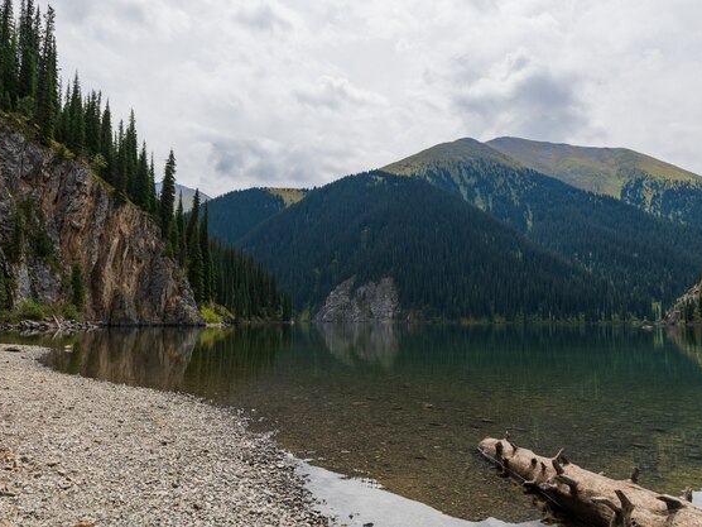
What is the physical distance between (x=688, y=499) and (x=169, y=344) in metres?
59.6

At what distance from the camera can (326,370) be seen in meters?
45.2

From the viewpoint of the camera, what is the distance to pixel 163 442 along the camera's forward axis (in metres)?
18.4

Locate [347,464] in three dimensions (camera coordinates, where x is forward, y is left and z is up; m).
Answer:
(18.28, 0.12, -7.29)

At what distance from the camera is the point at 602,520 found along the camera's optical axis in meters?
13.1

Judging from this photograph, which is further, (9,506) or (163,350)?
(163,350)

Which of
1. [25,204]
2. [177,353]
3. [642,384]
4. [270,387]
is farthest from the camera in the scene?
[25,204]

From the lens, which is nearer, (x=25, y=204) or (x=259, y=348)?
(x=259, y=348)

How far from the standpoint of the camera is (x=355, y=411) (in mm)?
27571

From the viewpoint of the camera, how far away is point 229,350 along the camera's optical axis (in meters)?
57.8

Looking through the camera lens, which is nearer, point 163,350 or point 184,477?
point 184,477

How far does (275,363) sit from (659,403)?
31389mm

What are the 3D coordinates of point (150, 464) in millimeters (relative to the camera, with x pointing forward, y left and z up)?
(15508, 6211, -6231)

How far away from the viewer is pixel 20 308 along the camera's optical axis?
71424 millimetres

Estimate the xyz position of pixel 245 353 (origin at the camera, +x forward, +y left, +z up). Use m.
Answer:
(55.71, 11.72, -9.96)

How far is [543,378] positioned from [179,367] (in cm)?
3081

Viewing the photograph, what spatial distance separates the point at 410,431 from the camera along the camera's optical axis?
2334cm

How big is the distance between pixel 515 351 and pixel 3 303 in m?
71.4

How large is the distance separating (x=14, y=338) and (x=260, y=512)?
2202 inches

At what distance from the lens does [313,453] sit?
19.5 metres

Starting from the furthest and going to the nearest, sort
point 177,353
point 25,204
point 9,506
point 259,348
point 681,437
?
point 25,204 → point 259,348 → point 177,353 → point 681,437 → point 9,506

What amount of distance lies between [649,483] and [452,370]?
30408mm

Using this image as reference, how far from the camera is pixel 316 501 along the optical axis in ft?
47.0
